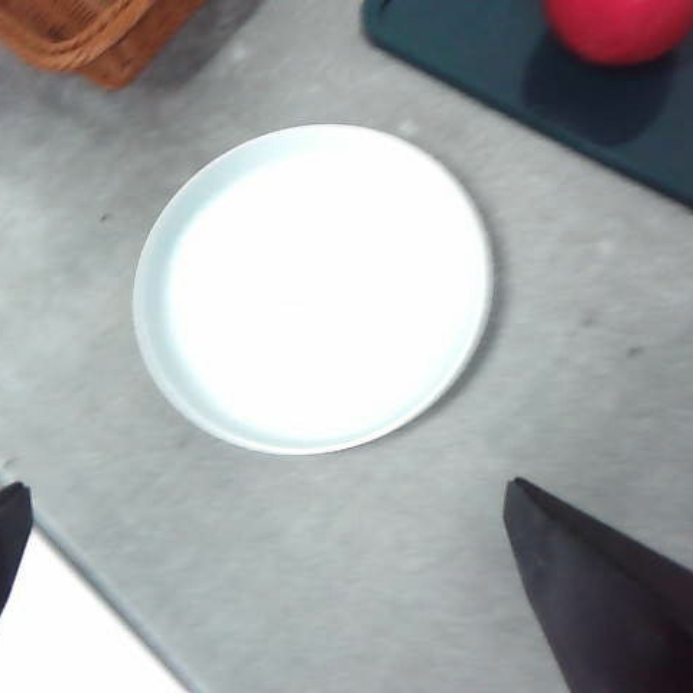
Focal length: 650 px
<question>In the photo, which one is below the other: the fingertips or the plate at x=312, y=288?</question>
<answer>In the photo, the fingertips are below the plate at x=312, y=288.</answer>
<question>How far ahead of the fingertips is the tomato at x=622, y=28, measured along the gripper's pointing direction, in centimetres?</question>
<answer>24.4cm or so.</answer>
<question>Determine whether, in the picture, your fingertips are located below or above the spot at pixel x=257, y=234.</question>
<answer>In the picture, the fingertips are below the spot at pixel x=257, y=234.</answer>
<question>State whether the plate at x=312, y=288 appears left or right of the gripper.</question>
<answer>Confirmed: right.</answer>
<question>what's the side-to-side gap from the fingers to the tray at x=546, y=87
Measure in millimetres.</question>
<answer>151mm to the right to line up with the tray at x=546, y=87.</answer>
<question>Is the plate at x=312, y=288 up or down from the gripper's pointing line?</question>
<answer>In the gripper's own frame, the vertical direction toward the plate at x=312, y=288 is down.</answer>
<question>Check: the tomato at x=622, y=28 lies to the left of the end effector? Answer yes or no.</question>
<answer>no</answer>
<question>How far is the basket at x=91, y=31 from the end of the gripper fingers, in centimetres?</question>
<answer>34.1cm.</answer>
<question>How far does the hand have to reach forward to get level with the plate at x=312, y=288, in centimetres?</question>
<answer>23.6cm ahead.</answer>
